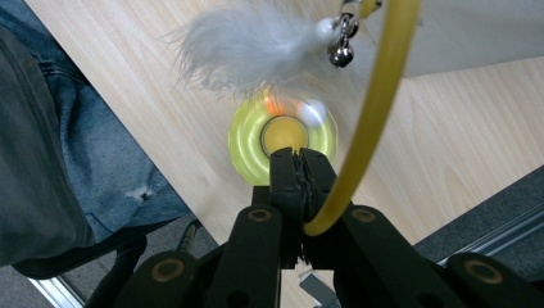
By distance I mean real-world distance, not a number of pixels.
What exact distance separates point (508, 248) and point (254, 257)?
1315 millimetres

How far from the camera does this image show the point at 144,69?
27.5 cm

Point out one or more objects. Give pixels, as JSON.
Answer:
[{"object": "bent yellow rod", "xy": [377, 96]}, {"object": "white feather", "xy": [248, 44]}, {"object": "small bell", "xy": [340, 58]}]

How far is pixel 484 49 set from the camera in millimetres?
165

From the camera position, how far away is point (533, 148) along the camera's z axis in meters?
0.294

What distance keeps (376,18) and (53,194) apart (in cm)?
38.6

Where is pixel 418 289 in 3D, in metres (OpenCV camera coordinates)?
(0.026, 0.024, 0.049)

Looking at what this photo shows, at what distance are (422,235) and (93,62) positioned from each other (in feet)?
1.287

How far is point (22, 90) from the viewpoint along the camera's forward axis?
0.917 feet

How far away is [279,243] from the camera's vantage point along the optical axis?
6.4cm

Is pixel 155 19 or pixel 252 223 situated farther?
pixel 155 19

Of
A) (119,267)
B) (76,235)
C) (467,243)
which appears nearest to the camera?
(76,235)

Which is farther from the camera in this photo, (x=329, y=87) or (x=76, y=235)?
(x=76, y=235)

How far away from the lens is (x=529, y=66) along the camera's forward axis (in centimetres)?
27.9

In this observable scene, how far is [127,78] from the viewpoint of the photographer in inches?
10.89

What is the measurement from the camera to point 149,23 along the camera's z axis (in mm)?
268

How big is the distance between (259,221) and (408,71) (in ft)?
0.805

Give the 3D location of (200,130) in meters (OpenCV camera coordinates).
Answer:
(-0.073, -0.024, 0.286)
